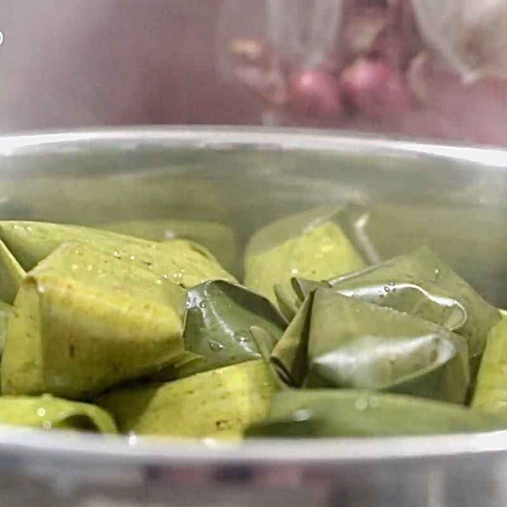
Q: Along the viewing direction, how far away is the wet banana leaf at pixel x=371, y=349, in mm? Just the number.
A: 413
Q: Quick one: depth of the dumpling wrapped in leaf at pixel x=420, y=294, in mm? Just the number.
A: 476
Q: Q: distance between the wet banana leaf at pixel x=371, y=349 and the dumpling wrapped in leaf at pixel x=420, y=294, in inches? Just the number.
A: 2.7
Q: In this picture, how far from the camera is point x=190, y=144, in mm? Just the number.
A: 579
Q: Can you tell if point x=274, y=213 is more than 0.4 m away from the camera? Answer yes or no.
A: Yes.
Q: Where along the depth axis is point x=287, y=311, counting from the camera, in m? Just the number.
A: 0.479
